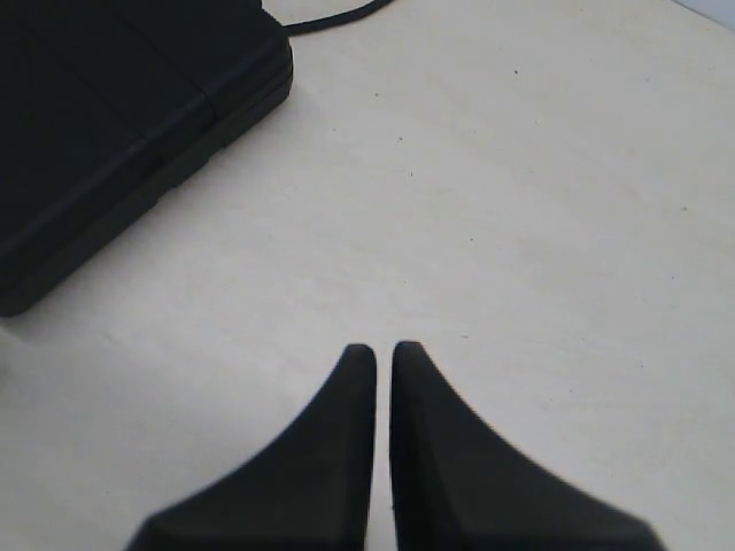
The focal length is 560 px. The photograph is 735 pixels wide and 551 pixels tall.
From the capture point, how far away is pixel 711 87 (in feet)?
1.38

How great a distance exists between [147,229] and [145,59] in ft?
0.31

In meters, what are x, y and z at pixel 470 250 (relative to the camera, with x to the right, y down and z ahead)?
(0.065, -0.002, 0.355)

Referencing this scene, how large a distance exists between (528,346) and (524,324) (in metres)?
0.01

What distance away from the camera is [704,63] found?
1.403 ft

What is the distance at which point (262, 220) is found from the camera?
344mm

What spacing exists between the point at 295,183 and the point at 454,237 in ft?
0.34

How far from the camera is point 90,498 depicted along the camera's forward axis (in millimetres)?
286

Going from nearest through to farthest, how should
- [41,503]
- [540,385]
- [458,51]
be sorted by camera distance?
[41,503] → [540,385] → [458,51]

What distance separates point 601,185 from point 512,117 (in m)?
0.07

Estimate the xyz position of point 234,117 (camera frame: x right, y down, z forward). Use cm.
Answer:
(-7.5, -7.7, 32.2)

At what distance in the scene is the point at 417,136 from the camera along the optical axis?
14.84 inches

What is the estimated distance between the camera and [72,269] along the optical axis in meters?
0.30

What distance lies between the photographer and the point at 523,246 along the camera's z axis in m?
0.36

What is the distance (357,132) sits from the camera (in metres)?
0.37

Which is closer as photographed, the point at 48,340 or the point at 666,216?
the point at 48,340

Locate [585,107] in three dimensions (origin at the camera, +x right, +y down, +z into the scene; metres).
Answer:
(0.154, -0.103, 0.401)

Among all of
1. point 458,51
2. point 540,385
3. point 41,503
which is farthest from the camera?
point 458,51

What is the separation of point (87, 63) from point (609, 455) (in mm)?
352

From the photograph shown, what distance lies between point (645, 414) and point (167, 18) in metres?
0.35

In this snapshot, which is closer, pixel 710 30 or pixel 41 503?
pixel 41 503

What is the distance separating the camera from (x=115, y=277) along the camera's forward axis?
322mm

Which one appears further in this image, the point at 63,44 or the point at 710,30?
the point at 710,30
